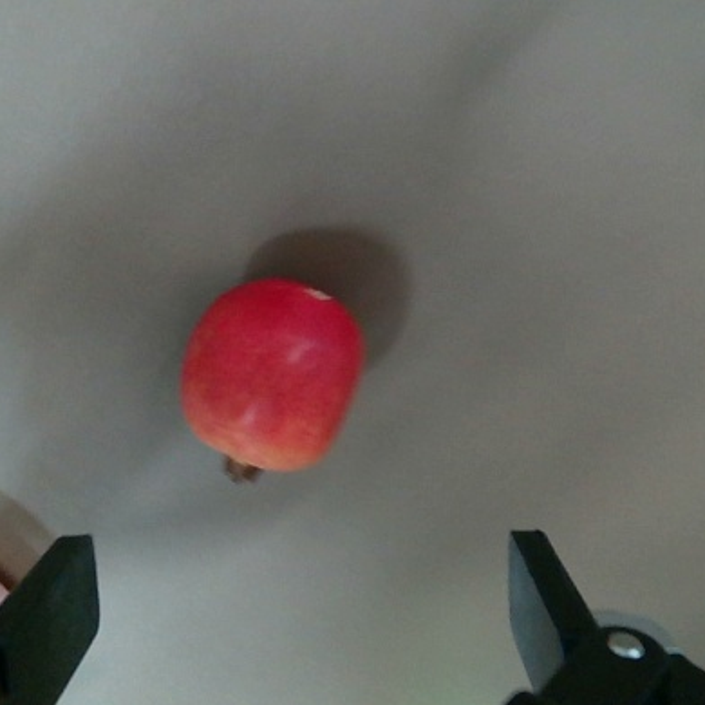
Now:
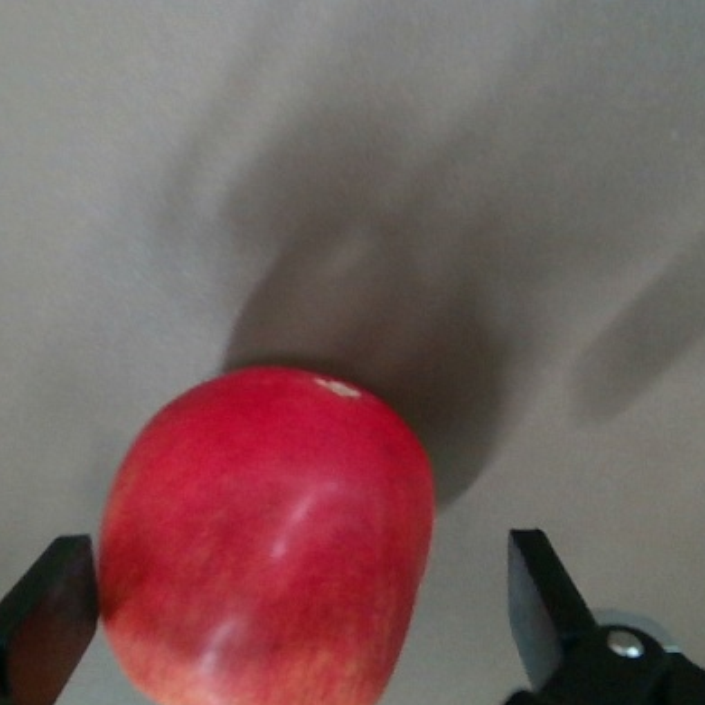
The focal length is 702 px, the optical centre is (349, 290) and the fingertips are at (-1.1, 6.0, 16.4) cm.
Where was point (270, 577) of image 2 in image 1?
[280, 382]
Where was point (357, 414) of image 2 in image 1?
[328, 309]
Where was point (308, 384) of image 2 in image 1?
[301, 291]
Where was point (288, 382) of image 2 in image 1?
[291, 290]
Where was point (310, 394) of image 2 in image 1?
[302, 297]
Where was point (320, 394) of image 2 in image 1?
[308, 298]
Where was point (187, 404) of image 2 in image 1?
[237, 295]
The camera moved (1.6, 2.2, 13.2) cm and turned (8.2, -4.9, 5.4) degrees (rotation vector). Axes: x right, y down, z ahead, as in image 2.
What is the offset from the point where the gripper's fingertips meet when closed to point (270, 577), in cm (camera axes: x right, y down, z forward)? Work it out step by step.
In image 1: (280, 382)
Lens distortion: small
Without the rotation = (280, 382) rotated by (-8.2, 4.9, -5.4) degrees = (353, 490)
Shift in y = 490 - 577 = -87 px
Pixels from centre = 490 - 290 = 200 px
Depth = (focal length × move down - pixels from centre × move ahead) / shift = (702 × 2.2 - 200 × 13.2) / (-87) = (1544.4 - 2640) / (-87) = -1095.6 / (-87) = 12.6 cm
Right of the camera = (x - centre x) × depth / focal length = (270 - 349) × 12.6 / 702 = -1.4 cm
Down from the camera = (y - centre y) × depth / focal length = (577 - 290) × 12.6 / 702 = 5.2 cm
From the fingertips = (right, down, depth) - fingertips = (-1.4, 5.2, 12.6) - (-1.1, 6.0, 16.4) = (-0.3, -0.8, -3.8) cm
Would closing now pinch that exact spot? maybe
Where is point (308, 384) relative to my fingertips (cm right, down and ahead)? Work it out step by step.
In image 1: (301, 291)
Lens distortion: small
Without the rotation = (301, 291) rotated by (-8.2, 4.9, -5.4) degrees = (366, 394)
Shift in x = 366 - 308 = 58 px
Pixels from centre = 366 - 349 = 17 px
Depth = (focal length × move right - pixels from centre × move ahead) / shift = (702 × 1.6 - 17 × 13.2) / 58 = (1123.2 - 224.4) / 58 = 898.8 / 58 = 15.5 cm
Right of the camera = (x - centre x) × depth / focal length = (308 - 349) × 15.5 / 702 = -0.9 cm
Down from the camera = (y - centre y) × depth / focal length = (384 - 290) × 15.5 / 702 = 2.1 cm
From the fingertips = (right, down, depth) - fingertips = (-0.9, 2.1, 15.5) - (-1.1, 6.0, 16.4) = (0.2, -3.9, -0.9) cm
Would closing now pinch that exact spot? no
